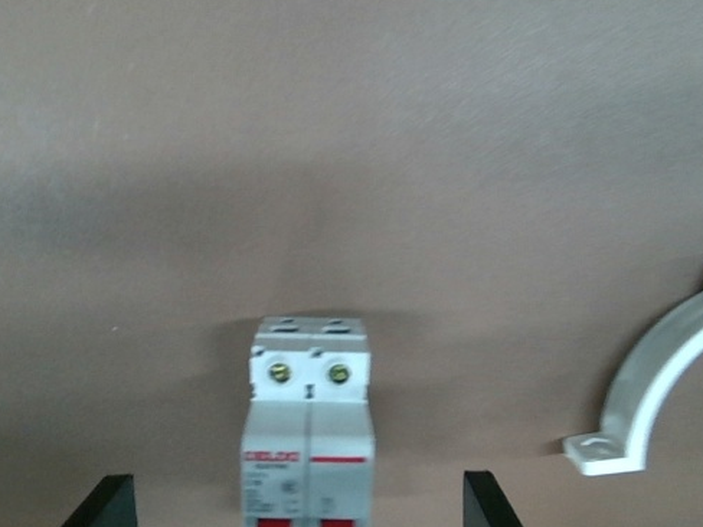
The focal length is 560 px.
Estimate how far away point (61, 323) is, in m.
0.206
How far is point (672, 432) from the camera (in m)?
0.221
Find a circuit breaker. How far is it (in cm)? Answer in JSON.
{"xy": [309, 437], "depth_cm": 15.3}
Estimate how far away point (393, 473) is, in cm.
22.3
